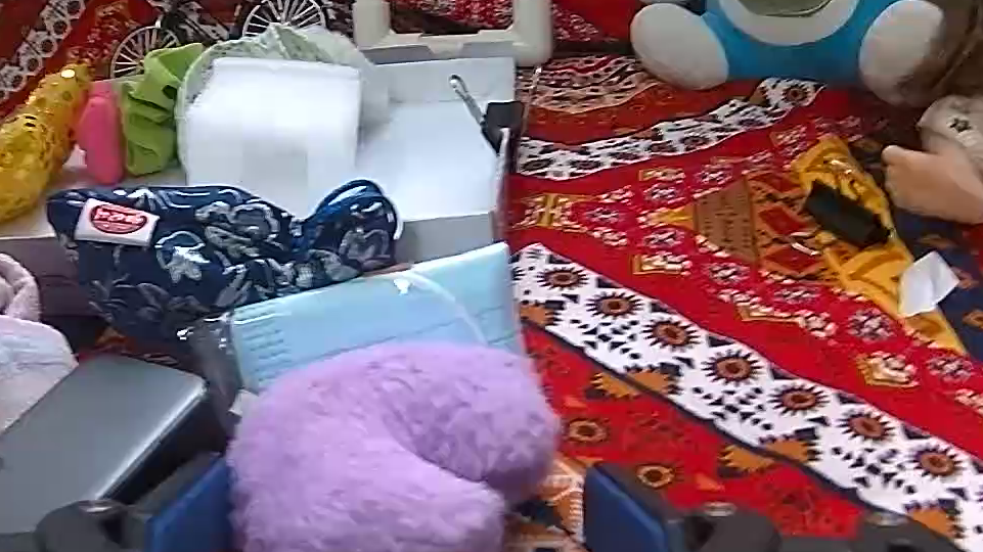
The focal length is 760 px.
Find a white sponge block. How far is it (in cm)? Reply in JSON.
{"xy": [271, 129], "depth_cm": 27.8}
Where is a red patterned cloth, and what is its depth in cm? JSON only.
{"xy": [715, 350], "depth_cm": 21.3}
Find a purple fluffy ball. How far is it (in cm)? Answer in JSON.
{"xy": [380, 465], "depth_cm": 12.2}
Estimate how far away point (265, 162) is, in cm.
27.9
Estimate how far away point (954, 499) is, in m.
0.149
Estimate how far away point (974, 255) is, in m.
0.238
